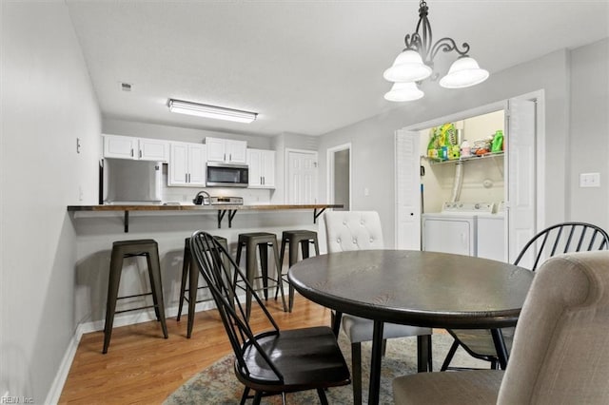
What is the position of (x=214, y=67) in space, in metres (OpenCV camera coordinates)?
(-0.90, -1.35, 3.09)

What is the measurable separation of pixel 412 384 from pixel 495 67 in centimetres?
329

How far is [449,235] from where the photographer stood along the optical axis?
4074mm

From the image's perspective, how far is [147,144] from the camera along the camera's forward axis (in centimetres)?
484

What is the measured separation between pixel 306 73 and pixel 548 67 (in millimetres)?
2235

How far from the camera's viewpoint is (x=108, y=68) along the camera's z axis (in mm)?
3059

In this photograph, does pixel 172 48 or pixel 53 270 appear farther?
pixel 172 48

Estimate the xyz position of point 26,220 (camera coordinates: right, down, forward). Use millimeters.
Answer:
(-1089, 69, 1202)

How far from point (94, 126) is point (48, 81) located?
7.94ft

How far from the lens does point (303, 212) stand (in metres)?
3.45

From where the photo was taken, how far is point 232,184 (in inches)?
216

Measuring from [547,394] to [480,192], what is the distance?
180 inches

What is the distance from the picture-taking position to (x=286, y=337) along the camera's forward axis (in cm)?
135

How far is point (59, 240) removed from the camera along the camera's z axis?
1752 millimetres

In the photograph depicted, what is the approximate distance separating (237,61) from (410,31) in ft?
5.16

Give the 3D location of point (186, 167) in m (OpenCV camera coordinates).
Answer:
(-1.97, -0.58, 5.16)

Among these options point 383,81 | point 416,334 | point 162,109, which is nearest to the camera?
point 416,334

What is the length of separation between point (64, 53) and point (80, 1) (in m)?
0.40

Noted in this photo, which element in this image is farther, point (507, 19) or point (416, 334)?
point (507, 19)

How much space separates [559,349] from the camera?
0.43 m

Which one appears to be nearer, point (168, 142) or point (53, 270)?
point (53, 270)

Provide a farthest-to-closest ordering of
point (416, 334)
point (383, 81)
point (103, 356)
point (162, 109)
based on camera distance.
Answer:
1. point (162, 109)
2. point (383, 81)
3. point (103, 356)
4. point (416, 334)

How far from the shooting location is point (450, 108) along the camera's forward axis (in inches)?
142
